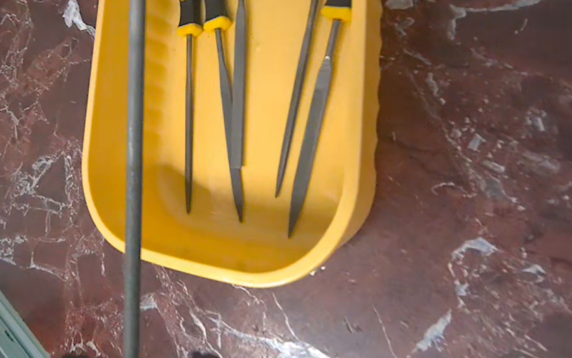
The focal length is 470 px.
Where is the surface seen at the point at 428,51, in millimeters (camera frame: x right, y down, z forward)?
(67, -61, 263)

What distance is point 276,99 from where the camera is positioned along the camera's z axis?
291 millimetres

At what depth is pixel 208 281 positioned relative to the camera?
1.011 feet

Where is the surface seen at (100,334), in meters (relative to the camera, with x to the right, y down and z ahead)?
(-0.137, 0.109, 0.344)

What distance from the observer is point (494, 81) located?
25.2 centimetres

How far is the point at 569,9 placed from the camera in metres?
0.242

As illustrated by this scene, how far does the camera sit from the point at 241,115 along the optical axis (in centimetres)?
29.7

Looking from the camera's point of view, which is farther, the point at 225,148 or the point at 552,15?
the point at 225,148

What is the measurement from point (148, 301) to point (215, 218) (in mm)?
79

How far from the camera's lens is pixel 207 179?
0.309 m

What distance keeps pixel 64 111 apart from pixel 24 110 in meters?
0.061

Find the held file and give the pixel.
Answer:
[134, 130]

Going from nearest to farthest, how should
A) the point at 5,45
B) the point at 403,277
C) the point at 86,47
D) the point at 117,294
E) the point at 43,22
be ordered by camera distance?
the point at 403,277 → the point at 117,294 → the point at 86,47 → the point at 43,22 → the point at 5,45

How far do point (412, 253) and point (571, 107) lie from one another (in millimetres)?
87

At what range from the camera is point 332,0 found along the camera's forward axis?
269 mm

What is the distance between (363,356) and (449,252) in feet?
0.207

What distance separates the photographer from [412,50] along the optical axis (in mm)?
266

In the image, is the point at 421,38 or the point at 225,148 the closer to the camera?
the point at 421,38
